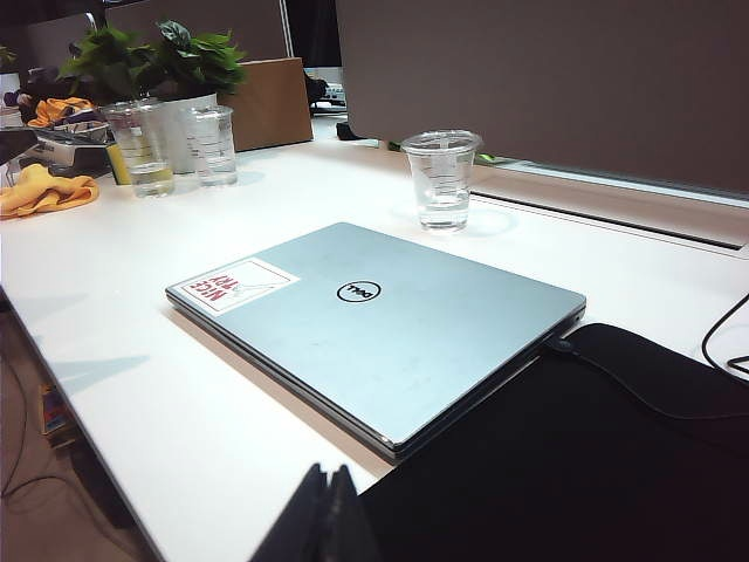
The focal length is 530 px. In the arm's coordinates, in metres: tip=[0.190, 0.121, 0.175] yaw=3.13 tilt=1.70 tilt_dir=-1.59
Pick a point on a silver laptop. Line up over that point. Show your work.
Silver laptop: at (393, 333)
Spot straight below the gripper: below the picture
Offset right in the picture ≈ 0.006 m
Offset up in the picture ≈ 0.288 m
Picture right, in the arm's axes = (cos(yaw), sin(yaw)) = (cos(3.13), sin(3.13)) = (-1.000, 0.012)
Picture up, in the arm's axes = (-sin(yaw), cos(yaw)) = (-0.012, -1.000)
Move = offset right * picture right + offset up * picture up = 0.006 * (-1.000, 0.012) + 0.288 * (-0.012, -1.000) = (-0.009, -0.288) m
Goal = tip + move = (0.190, 0.121) + (-0.009, -0.288) = (0.181, -0.167) m
Length of the move = sqrt((-0.009)^2 + (-0.288)^2) = 0.288 m
Lined up to begin with (within 0.02 m)? 0.288 >= 0.02, so no
